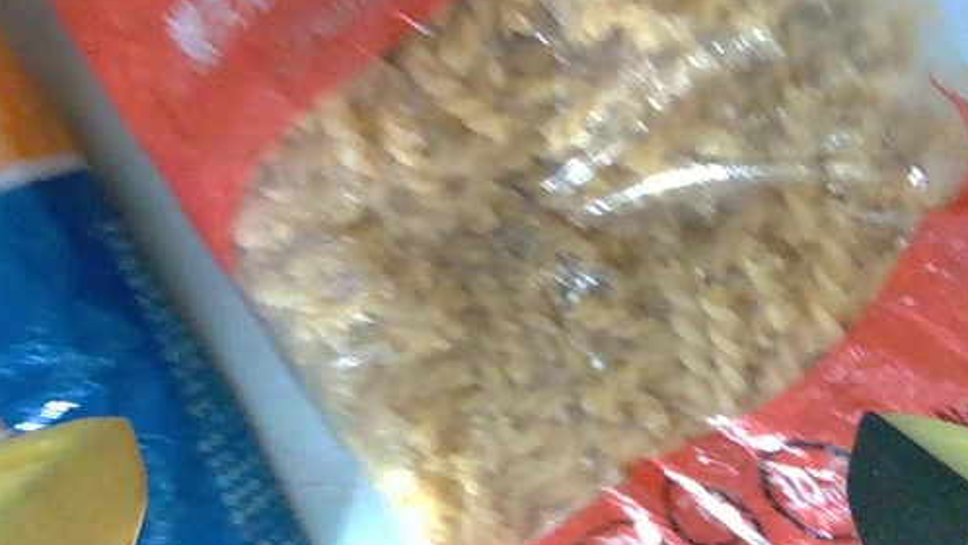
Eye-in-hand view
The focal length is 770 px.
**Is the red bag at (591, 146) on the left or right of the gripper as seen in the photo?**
Right

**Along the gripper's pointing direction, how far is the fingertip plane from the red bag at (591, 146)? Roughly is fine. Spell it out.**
Six centimetres

